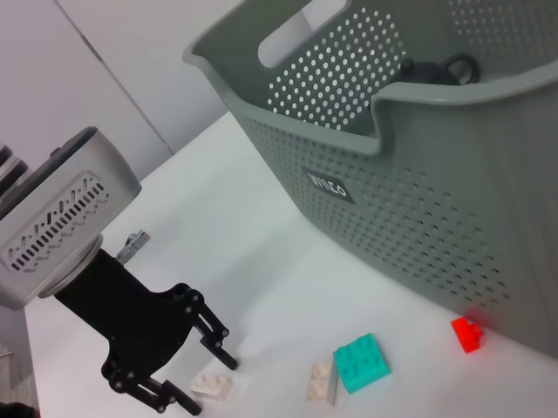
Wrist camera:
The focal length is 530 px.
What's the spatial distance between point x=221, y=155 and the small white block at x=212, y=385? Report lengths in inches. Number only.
15.2

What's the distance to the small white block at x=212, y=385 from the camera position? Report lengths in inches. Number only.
16.8

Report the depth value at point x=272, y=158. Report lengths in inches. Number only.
17.2

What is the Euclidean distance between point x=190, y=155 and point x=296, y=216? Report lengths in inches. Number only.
12.4

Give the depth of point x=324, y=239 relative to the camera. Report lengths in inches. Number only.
19.3

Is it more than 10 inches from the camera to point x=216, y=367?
yep

